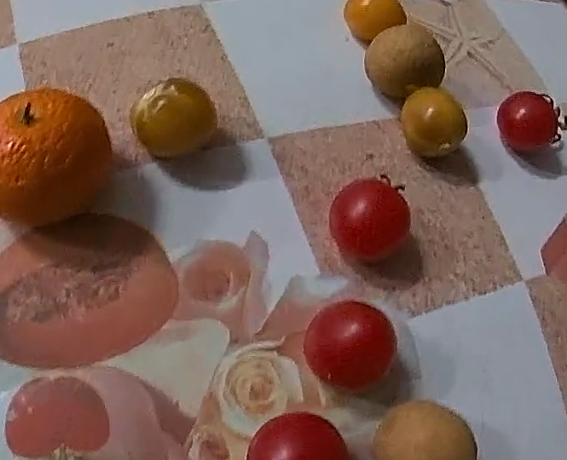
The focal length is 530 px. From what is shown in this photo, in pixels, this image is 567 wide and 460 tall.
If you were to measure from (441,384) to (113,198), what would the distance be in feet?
0.338

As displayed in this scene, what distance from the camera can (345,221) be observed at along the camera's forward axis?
0.135 metres

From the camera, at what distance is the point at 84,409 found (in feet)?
0.374

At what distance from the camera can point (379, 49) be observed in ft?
0.529

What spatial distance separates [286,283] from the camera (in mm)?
139

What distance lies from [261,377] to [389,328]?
34 mm

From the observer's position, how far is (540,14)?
8.97 inches

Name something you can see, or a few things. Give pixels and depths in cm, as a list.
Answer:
- large mandarin (41, 156): 11.0 cm
- yellowish tomato (175, 117): 13.2 cm

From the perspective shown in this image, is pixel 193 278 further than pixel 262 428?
Yes

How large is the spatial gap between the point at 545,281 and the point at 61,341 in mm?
148

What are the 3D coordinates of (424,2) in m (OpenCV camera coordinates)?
(0.062, -0.099, 0.206)

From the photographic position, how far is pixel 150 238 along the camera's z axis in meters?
0.136

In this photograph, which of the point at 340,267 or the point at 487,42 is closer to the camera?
the point at 340,267

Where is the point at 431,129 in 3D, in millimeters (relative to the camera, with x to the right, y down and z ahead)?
(45, -31, 154)

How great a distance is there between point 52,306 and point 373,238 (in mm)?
83

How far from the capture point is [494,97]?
0.621ft

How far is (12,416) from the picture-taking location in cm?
10.9
